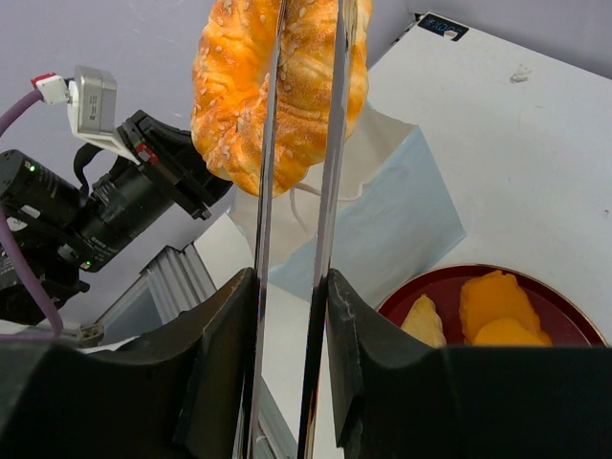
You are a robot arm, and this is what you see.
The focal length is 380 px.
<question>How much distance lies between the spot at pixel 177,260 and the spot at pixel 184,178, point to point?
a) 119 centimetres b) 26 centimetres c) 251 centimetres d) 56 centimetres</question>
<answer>d</answer>
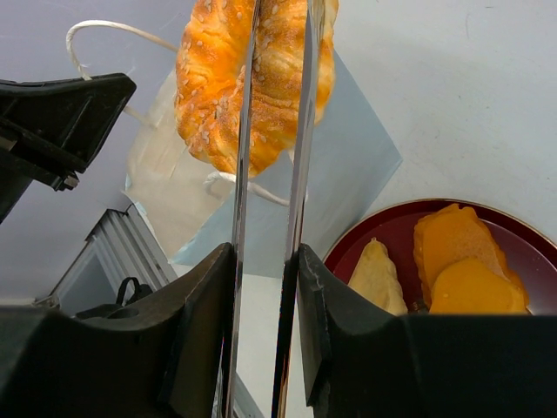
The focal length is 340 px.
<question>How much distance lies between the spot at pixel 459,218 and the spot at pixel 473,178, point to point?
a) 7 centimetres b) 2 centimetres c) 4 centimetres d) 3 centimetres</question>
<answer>a</answer>
